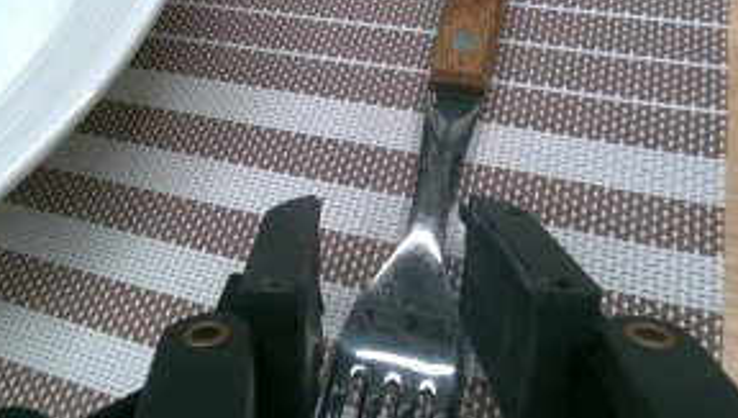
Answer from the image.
**Question:** 3.2 inches — is the striped placemat at (x=598, y=98) closer than that to the camera?
A. No B. Yes
**Answer:** A

**Question:** How far do you reckon pixel (x=108, y=270) is from the fork at (x=406, y=303)?
A. 7.9 inches B. 2.8 inches C. 5.6 inches D. 4.0 inches
**Answer:** B

**Question:** Which of these two is further from the camera: pixel (x=408, y=32), the fork at (x=406, y=303)?
A. pixel (x=408, y=32) B. the fork at (x=406, y=303)
**Answer:** A

**Question:** Is the gap between the camera and pixel (x=424, y=103) smaller than 10 inches?
A. Yes B. No
**Answer:** A

**Question:** What is the direct line distance between the striped placemat at (x=598, y=98) and pixel (x=408, y=32)?
A. 1.9 inches B. 3.2 inches
**Answer:** A

**Question:** quick check: pixel (x=129, y=365) or pixel (x=342, y=337) closer to cam?
A. pixel (x=129, y=365) B. pixel (x=342, y=337)
**Answer:** B

**Question:** how about pixel (x=108, y=270), is it farther than 8 inches from the camera
A. Yes B. No
**Answer:** B

**Question:** Please give distance of pixel (x=654, y=239) from pixel (x=657, y=116).
A. 1.2 inches B. 0.6 inches
**Answer:** A

